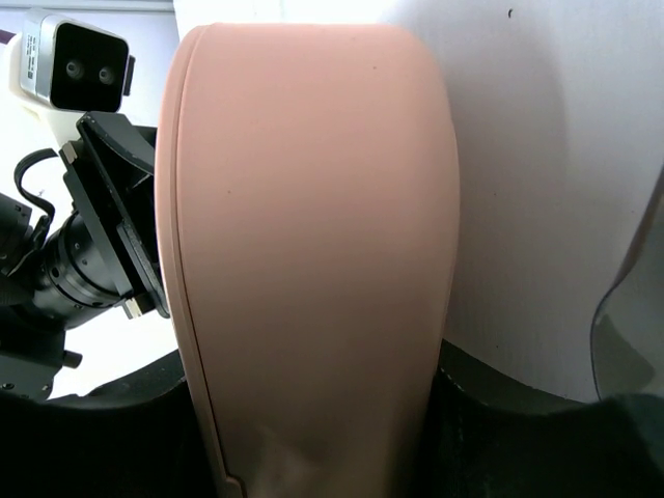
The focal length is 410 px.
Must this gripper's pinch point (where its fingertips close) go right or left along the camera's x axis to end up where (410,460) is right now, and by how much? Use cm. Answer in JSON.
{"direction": "right", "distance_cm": 2.2}

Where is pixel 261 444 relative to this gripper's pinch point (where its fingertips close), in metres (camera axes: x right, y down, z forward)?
(-0.011, 0.020, -0.065)

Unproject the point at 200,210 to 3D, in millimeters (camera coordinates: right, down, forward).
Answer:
(-22, -7, 68)

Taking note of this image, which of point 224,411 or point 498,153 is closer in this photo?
point 224,411

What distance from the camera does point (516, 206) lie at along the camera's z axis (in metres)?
0.10

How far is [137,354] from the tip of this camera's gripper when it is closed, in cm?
73.4

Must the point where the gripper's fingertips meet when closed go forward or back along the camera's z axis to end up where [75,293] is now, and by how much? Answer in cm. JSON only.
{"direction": "forward", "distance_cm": 8.0}

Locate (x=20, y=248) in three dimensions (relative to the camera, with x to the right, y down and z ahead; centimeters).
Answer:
(-17.1, -0.2, 22.1)

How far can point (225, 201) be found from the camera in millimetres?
68

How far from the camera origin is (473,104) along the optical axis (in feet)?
0.36

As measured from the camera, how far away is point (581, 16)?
7.9cm

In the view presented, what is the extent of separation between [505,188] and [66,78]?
217 millimetres

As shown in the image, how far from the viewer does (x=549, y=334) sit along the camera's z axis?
0.329 ft

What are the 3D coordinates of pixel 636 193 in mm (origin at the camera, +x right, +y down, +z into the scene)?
(57, -11, 76)

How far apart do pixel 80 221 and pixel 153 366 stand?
16.6cm

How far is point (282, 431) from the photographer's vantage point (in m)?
0.08

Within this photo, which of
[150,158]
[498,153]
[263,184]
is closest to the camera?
[263,184]

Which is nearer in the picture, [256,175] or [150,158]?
[256,175]

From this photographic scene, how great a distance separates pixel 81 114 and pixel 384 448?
0.726 ft

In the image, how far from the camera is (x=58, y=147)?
20.7cm

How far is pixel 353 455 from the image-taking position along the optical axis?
0.285 feet

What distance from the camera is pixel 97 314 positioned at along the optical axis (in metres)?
0.26

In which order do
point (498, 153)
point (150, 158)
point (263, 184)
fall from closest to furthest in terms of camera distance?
point (263, 184), point (498, 153), point (150, 158)

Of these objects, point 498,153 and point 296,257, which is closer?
point 296,257

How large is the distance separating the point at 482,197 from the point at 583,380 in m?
0.05

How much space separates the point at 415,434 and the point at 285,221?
0.188 feet

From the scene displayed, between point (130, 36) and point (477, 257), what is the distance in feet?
2.54
